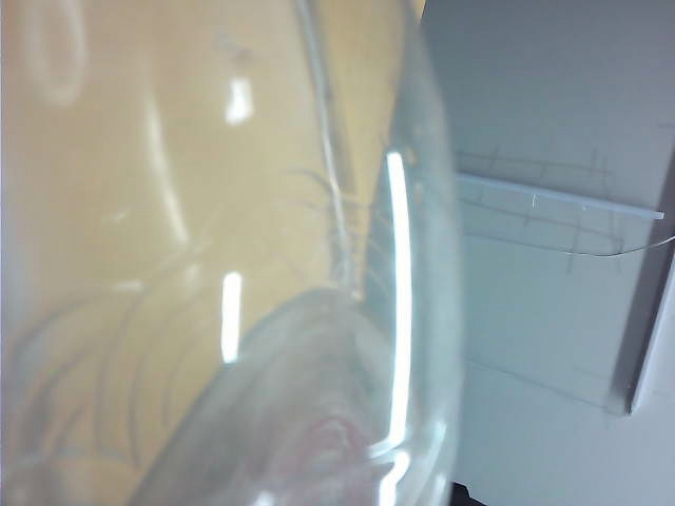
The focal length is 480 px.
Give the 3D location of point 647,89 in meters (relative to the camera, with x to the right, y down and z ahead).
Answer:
(0.963, -0.516, 1.526)

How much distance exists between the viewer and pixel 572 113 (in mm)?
1610

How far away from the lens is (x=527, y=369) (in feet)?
5.349

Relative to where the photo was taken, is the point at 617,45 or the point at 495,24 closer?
the point at 617,45

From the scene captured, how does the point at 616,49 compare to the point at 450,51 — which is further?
the point at 450,51

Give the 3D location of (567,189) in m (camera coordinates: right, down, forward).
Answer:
(0.750, -0.208, 1.610)

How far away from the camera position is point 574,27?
1.608 meters

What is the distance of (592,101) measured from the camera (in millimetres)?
1588

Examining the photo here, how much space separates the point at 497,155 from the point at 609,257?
19.55 inches

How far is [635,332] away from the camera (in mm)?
1530

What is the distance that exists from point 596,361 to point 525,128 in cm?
81.1

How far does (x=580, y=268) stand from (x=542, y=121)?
511 mm

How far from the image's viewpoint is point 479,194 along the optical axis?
170.2 cm

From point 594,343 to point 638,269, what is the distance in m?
0.273

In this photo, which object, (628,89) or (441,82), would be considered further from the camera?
(441,82)

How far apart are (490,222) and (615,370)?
615 mm

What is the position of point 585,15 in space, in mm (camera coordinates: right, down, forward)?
(803, -784, 1595)

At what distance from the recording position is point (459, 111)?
1.739m

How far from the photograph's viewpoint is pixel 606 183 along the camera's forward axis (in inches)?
61.77

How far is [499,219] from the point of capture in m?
1.678

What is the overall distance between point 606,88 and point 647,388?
3.187 feet
